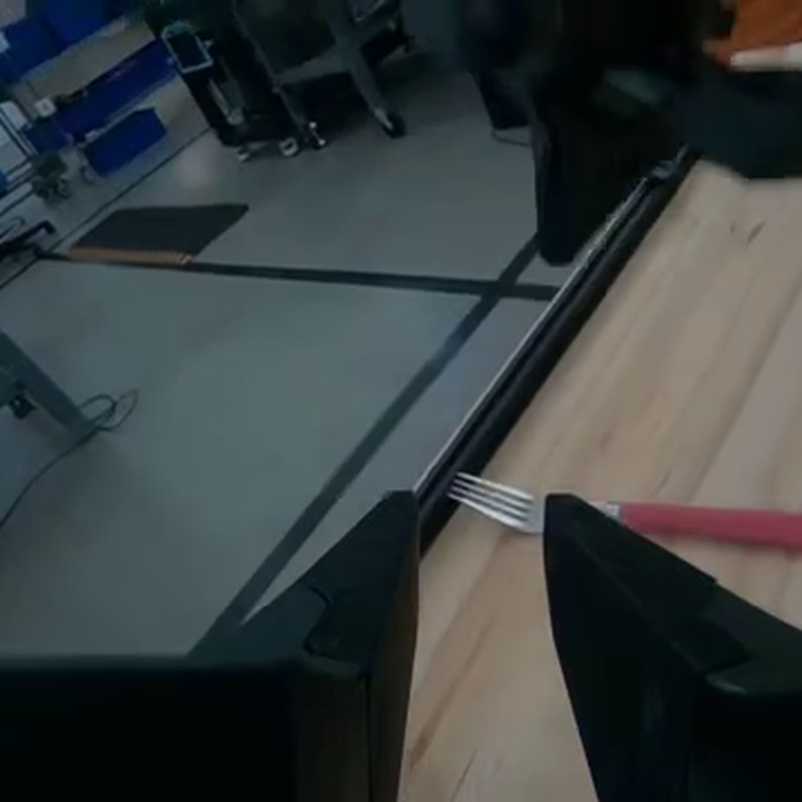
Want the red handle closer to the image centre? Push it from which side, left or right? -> Right.
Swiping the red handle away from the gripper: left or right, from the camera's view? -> Right.
